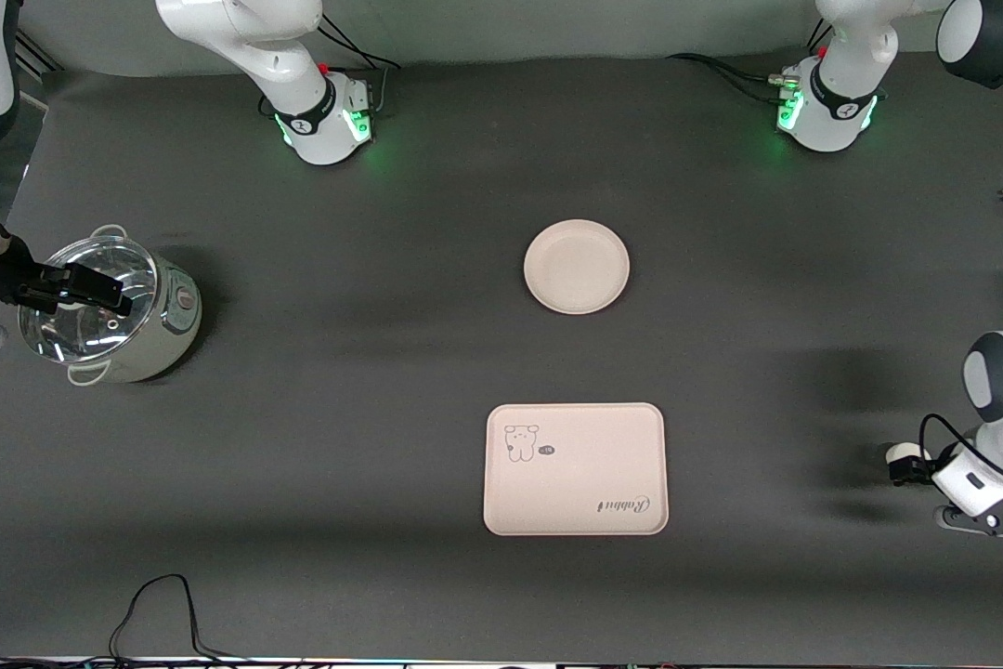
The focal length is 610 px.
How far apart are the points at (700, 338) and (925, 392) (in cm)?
38.8
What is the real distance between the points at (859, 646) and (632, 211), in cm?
82.8
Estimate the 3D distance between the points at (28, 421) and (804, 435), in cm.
138.8
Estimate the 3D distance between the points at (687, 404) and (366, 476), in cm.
56.7
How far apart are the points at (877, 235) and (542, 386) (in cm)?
69.8
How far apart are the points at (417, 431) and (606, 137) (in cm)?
70.0
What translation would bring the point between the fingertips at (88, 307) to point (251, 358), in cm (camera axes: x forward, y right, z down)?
42.5, -2.9, 7.5
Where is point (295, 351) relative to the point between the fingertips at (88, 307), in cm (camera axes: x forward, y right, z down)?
42.5, 5.4, 6.3
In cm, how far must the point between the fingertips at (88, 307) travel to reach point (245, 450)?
43.3
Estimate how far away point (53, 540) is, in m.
1.029
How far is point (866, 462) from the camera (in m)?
1.009
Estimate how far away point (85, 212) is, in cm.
125.8
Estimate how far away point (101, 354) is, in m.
1.000
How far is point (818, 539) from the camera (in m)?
0.971
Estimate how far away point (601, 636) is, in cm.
93.9
